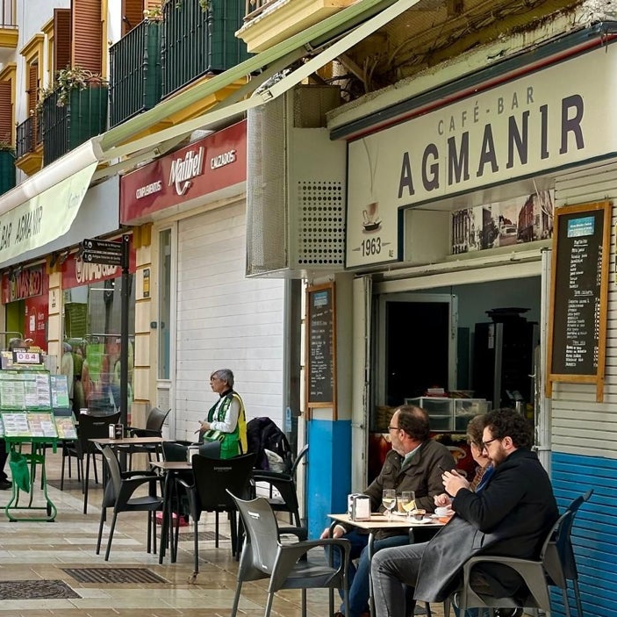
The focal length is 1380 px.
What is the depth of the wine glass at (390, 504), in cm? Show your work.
Endpoints: (389, 488), (389, 516)
Physical size ≈ 16.0 cm
Apparent size = 516 - 488 = 28 px
Depth = focal length × physical size / apparent size = 1380 × 16.0 / 28 = 788.6 cm
